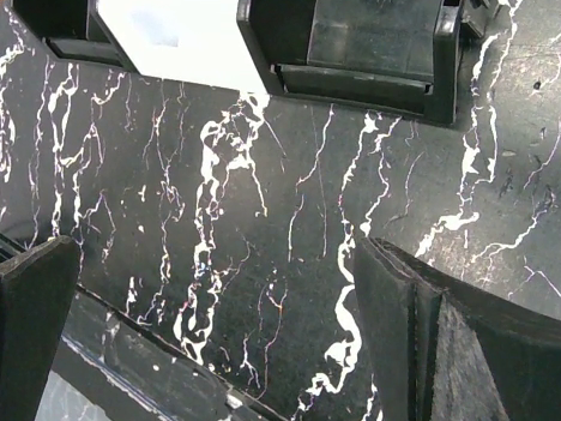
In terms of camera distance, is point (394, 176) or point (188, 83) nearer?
point (394, 176)

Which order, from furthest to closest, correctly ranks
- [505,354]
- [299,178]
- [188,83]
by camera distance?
[188,83] → [299,178] → [505,354]

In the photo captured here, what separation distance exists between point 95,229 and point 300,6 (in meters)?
0.31

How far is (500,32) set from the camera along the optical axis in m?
0.27

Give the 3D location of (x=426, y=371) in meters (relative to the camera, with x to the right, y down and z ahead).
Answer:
(0.029, 0.033, 0.100)

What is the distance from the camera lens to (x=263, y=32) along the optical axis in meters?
0.28

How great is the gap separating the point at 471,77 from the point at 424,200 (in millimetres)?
79

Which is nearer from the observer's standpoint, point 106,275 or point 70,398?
point 106,275

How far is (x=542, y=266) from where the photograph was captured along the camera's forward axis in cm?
28.0

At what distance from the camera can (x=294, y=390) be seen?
1.244ft

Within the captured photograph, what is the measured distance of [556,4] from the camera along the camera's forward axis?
10.10 inches

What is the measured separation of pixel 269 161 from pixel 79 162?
23.0 centimetres

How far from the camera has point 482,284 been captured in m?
0.30

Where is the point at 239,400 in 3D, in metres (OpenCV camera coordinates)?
(-0.036, 0.163, 0.412)

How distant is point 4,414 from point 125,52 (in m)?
0.31

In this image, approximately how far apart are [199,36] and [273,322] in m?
0.23

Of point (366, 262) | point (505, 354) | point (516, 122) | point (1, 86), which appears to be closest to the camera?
point (505, 354)

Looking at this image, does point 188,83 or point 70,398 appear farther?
point 70,398

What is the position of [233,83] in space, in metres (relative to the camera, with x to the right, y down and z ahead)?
(-0.033, -0.089, 0.325)

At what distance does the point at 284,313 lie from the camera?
0.37 meters

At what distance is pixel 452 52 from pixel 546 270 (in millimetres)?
141

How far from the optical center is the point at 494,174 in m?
0.28

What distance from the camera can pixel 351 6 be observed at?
12.09 inches
